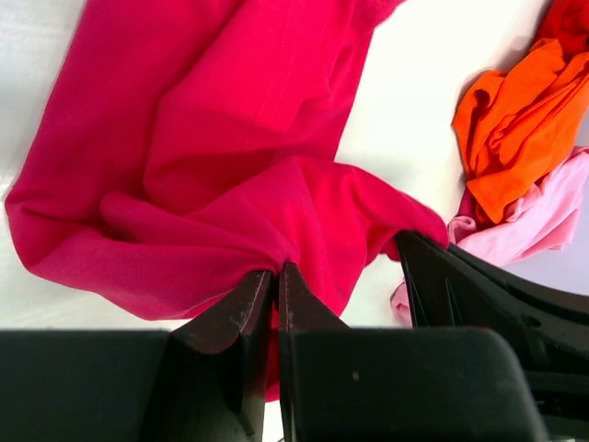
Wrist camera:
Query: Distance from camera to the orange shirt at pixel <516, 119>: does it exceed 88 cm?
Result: no
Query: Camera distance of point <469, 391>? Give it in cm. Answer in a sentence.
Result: Looking through the camera, point <469, 391> is about 3.0 cm away.
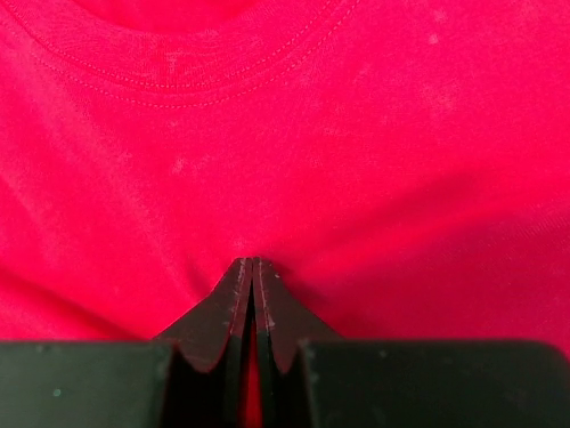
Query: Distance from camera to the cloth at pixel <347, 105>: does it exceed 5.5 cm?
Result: yes
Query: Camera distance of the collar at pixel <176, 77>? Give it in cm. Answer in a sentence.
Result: Looking through the camera, the collar at pixel <176, 77> is about 14.7 cm away.
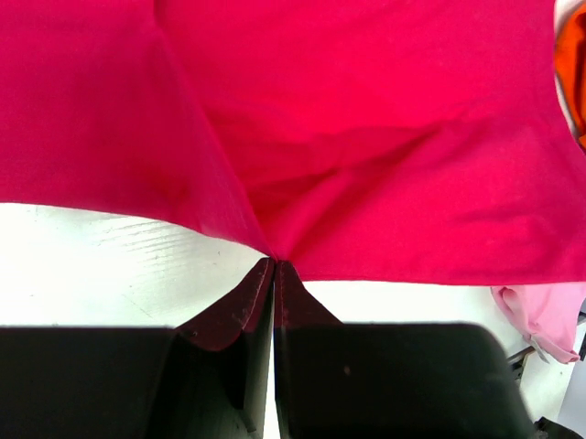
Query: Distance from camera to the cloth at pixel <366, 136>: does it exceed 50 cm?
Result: no
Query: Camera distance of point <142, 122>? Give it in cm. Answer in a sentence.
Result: Looking through the camera, point <142, 122> is about 19.7 cm away.
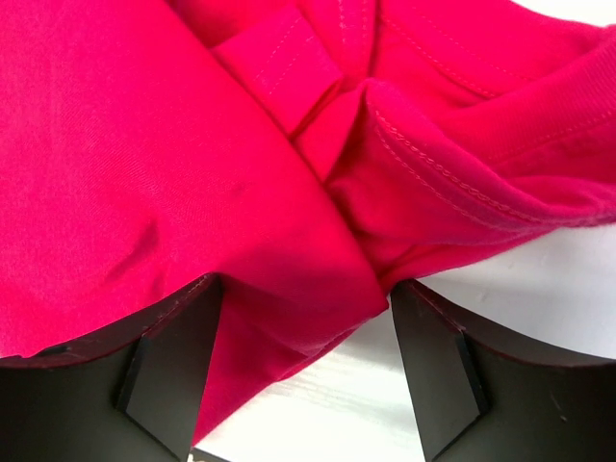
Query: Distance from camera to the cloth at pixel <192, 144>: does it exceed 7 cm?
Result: yes
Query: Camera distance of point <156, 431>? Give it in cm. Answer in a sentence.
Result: Looking through the camera, point <156, 431> is about 8.7 cm away.
